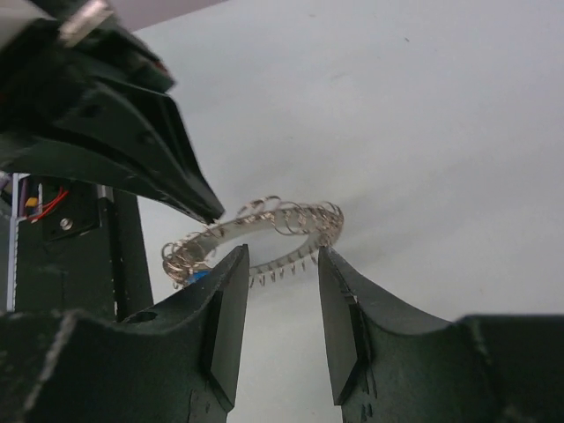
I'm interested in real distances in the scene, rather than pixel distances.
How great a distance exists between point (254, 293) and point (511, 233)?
0.291 m

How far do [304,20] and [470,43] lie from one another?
25.4cm

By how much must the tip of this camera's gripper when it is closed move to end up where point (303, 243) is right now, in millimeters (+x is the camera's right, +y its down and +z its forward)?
(21, 17, 245)

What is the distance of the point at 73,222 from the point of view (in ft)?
1.413

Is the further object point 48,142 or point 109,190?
point 109,190

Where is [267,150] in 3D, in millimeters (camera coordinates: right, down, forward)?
(-25, -84, 457)

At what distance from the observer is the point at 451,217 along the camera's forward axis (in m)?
0.390

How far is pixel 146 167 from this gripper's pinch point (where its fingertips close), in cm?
8.3

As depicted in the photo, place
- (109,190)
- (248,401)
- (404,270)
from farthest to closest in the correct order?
1. (109,190)
2. (404,270)
3. (248,401)

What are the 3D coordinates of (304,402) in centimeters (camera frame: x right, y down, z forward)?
(1.8, 18.2, 32.9)

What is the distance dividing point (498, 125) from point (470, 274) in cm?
20.5

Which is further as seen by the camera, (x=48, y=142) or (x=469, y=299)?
(x=469, y=299)

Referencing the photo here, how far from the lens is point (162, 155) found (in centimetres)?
17.2

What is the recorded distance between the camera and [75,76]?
11.9cm

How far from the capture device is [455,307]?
0.350 m

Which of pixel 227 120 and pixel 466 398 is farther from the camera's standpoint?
pixel 227 120

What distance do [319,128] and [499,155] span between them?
22.4 centimetres

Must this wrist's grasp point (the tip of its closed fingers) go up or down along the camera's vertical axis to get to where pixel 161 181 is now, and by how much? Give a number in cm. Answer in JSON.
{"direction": "up", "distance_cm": 3.4}

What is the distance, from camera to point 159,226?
1.403ft

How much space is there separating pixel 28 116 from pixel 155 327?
0.106 meters

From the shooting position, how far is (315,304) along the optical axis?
0.367m

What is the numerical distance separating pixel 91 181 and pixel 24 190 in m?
0.408

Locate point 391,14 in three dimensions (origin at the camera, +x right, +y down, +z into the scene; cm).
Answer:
(16.7, -31.4, 53.9)

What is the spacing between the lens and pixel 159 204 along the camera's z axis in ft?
1.446

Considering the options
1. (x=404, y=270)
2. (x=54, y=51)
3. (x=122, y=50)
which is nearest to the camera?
(x=54, y=51)

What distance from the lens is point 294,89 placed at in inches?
19.53

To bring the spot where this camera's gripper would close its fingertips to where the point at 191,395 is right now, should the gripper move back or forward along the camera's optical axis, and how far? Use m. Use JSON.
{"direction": "back", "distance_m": 0.083}
